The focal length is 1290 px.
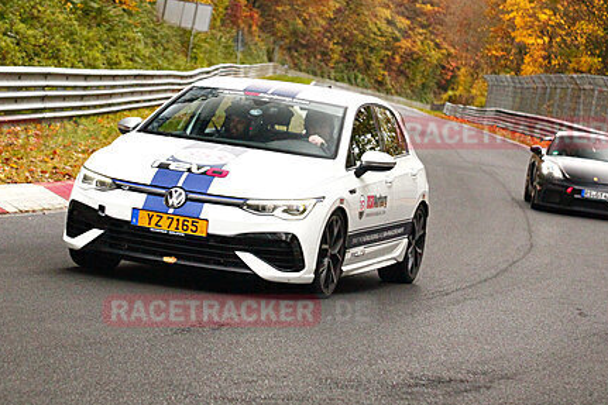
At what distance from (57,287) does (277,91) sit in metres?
2.83

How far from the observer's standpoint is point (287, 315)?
29.6 ft

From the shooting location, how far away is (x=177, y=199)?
30.1 ft

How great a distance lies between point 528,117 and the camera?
57.2 m

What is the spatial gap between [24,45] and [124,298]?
63.4ft

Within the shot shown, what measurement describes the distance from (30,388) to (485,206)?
52.0ft

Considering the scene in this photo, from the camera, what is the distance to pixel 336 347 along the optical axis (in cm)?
807

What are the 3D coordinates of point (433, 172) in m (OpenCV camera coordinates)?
(2.84, -0.65, 28.36)

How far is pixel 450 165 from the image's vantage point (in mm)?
31584

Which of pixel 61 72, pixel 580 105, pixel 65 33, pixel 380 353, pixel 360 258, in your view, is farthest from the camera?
pixel 580 105

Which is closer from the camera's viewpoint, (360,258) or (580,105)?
(360,258)

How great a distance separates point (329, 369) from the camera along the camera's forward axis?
739 cm

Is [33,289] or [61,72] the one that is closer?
[33,289]

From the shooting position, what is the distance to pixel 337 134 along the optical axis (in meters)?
10.4

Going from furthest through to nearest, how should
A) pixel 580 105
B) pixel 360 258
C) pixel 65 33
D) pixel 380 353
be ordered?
pixel 580 105
pixel 65 33
pixel 360 258
pixel 380 353

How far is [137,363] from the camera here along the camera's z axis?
6943 mm

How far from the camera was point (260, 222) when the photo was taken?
914 cm

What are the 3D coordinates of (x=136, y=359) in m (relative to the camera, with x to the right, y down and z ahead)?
(-0.92, 0.86, 7.04)

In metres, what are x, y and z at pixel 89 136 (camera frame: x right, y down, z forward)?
(-3.85, -1.19, 22.99)

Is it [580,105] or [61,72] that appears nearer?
[61,72]

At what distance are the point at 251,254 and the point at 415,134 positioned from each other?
3868 centimetres

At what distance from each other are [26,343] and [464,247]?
8.75 m

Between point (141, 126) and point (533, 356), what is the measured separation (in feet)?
12.5
